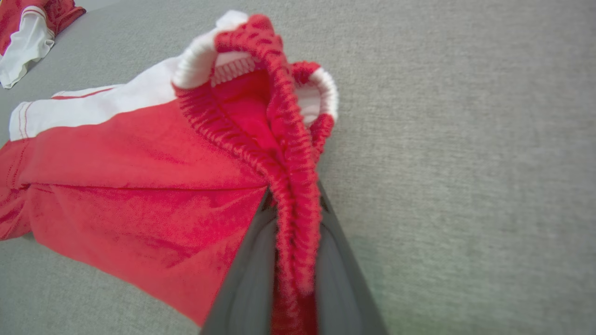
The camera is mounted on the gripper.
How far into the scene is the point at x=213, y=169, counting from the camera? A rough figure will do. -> Roughly 13 centimeters
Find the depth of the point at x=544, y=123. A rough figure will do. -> Roughly 10 centimeters
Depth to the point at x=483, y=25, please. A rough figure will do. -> Roughly 13 centimeters
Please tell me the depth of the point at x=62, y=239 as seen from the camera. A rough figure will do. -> Roughly 16 centimeters
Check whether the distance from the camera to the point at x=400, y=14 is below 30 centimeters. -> Yep
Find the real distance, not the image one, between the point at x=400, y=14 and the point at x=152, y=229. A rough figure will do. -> Roughly 21 centimeters
